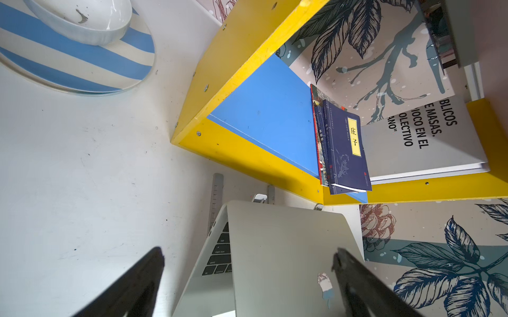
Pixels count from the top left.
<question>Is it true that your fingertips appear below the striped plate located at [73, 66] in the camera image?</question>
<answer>Yes.</answer>
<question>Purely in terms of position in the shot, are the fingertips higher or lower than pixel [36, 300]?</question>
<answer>In the shot, the fingertips appear higher than pixel [36, 300].</answer>
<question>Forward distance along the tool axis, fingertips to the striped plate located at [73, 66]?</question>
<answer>22.9 cm in the pointing direction.</answer>
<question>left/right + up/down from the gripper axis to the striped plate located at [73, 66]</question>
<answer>Aligning the claw with the striped plate located at [73, 66] in the gripper's frame takes 26.4 cm to the left and 7.8 cm up.</answer>
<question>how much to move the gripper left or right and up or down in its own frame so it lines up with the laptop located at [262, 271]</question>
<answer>The in-plane displacement from the gripper axis to the laptop located at [262, 271] amounts to 1.3 cm to the right and 11.2 cm down.</answer>
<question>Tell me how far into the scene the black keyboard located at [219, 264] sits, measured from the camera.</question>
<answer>It's roughly 26.5 cm from the lens.</answer>
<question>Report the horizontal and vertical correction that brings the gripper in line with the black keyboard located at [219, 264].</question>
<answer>Jog 4.6 cm to the left and 16.8 cm down.</answer>
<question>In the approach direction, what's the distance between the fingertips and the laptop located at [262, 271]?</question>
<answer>6.1 cm from the fingertips.</answer>
